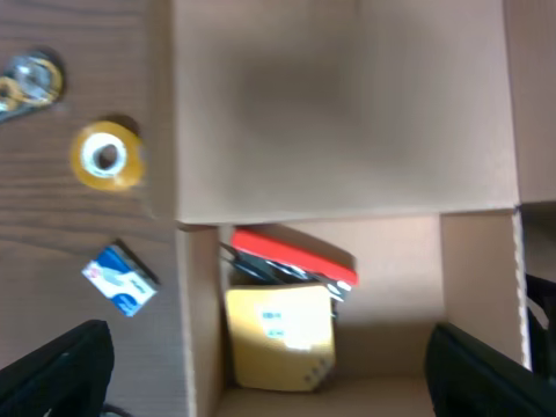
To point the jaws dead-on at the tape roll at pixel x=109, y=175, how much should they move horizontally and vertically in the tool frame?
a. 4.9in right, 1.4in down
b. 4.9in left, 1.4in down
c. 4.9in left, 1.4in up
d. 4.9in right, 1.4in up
b
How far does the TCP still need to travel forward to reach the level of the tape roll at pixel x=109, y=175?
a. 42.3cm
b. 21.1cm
b
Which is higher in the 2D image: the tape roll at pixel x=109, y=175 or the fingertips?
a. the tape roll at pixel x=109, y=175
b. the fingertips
a
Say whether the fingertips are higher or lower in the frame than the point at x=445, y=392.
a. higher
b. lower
a
